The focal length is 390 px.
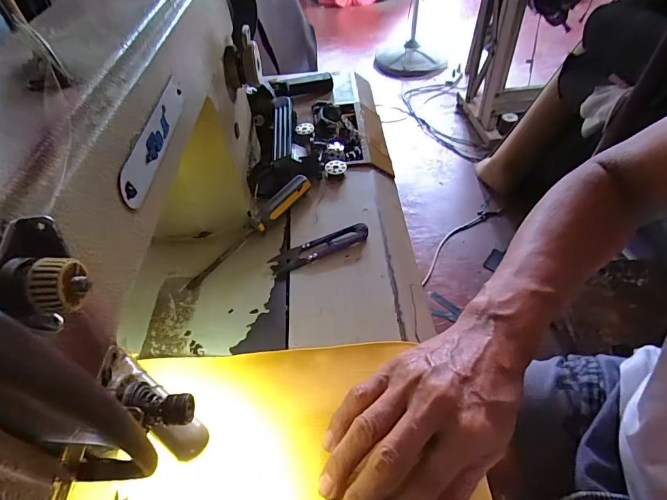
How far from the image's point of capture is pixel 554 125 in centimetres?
136.3

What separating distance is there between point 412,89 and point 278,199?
2068mm

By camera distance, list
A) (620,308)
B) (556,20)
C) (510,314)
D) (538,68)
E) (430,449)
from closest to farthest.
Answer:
(430,449) → (510,314) → (620,308) → (556,20) → (538,68)

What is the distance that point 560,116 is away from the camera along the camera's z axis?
4.384 feet

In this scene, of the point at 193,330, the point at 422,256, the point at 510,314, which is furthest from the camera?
the point at 422,256

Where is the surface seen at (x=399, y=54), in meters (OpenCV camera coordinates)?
(0.397, -1.188, 2.414)

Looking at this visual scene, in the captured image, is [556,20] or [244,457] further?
[556,20]

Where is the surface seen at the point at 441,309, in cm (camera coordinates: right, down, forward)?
(33.3, 18.6, 124.3)

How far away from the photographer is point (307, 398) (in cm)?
28.7

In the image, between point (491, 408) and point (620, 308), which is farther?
point (620, 308)

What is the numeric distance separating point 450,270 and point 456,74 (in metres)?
1.478

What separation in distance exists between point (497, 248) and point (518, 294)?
1186 mm

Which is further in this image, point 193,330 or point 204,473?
point 193,330

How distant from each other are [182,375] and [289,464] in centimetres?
10.4

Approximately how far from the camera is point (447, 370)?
249 millimetres

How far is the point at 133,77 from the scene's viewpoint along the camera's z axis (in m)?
0.192

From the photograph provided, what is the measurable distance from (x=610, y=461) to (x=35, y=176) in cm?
49.8

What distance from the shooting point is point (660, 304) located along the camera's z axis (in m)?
0.670

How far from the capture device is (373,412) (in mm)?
242

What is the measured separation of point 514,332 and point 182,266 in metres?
0.298

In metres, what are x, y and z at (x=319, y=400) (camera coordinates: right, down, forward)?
(-0.011, 0.109, 0.286)

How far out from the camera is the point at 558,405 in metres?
0.433

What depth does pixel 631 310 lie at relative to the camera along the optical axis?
26.90 inches
